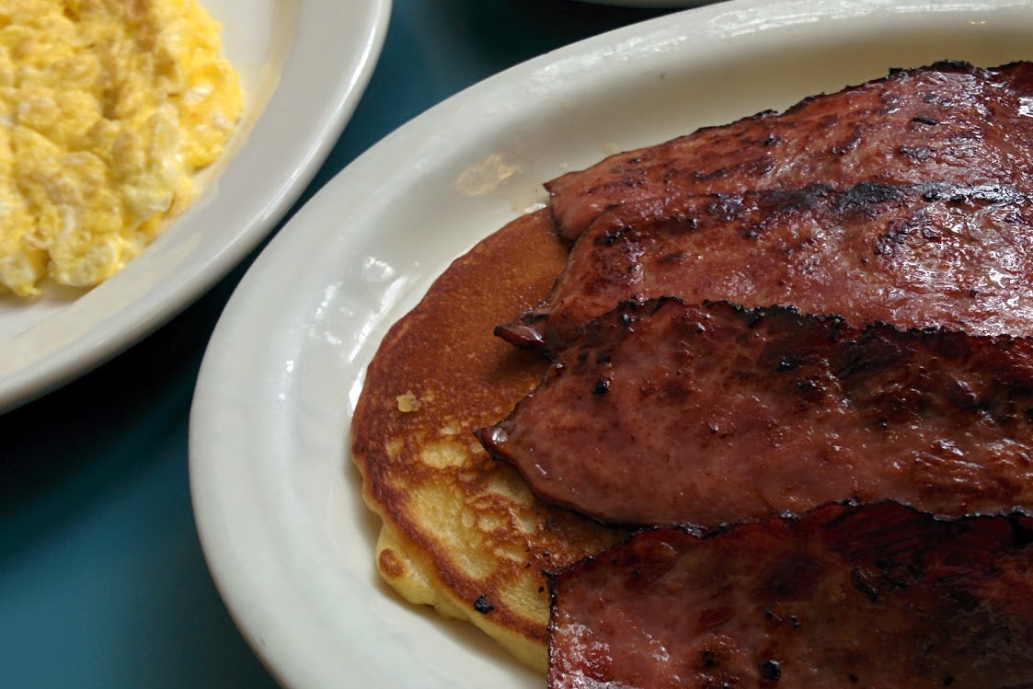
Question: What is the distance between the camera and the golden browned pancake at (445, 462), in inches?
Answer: Around 9.7 inches.

